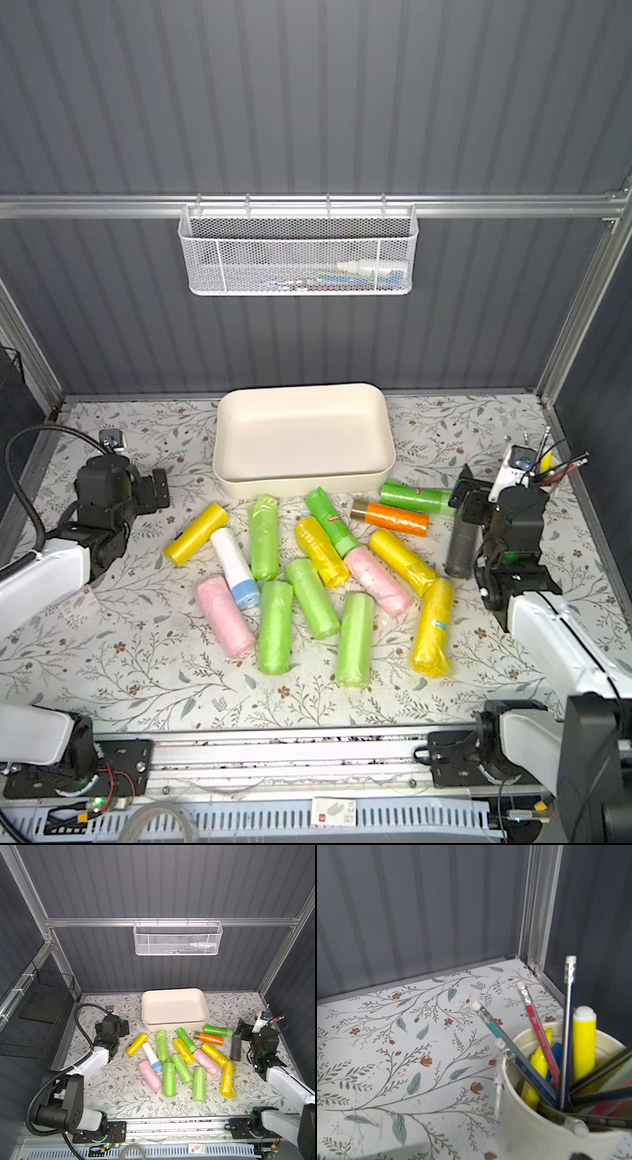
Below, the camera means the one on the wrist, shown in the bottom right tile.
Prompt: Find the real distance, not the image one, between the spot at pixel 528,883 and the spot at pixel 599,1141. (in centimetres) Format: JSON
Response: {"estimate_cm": 41}

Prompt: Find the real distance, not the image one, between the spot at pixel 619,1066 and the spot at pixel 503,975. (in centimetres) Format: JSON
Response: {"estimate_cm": 31}

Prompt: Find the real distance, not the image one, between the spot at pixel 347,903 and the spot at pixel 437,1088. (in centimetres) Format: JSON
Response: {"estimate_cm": 29}

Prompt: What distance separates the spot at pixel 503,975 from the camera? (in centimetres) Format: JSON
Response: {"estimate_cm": 51}

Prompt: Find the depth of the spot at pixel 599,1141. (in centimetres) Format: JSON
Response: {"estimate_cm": 18}

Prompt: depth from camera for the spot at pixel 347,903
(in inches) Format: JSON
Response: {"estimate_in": 16}

